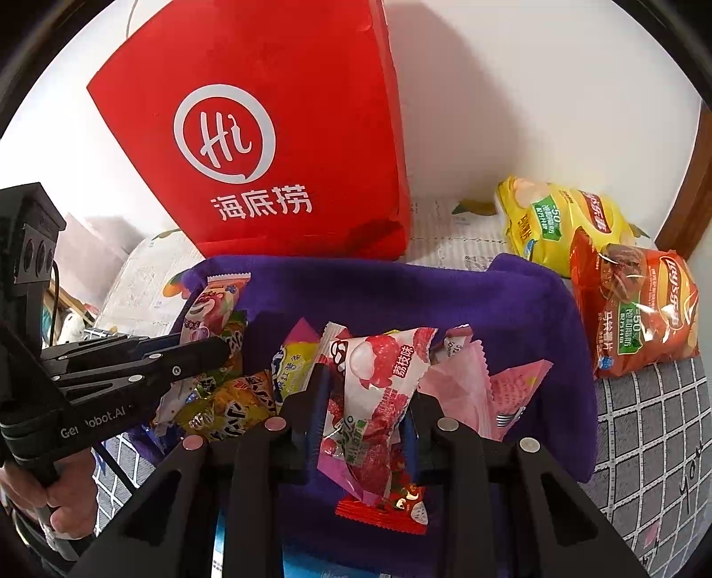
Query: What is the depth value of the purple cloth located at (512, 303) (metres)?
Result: 0.183m
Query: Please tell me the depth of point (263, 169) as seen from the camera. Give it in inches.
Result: 6.6in
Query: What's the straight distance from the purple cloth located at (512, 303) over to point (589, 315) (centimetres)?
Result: 6.5cm
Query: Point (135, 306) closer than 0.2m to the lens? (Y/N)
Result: N
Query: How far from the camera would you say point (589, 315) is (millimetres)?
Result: 151mm
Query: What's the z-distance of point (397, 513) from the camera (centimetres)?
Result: 12.5cm
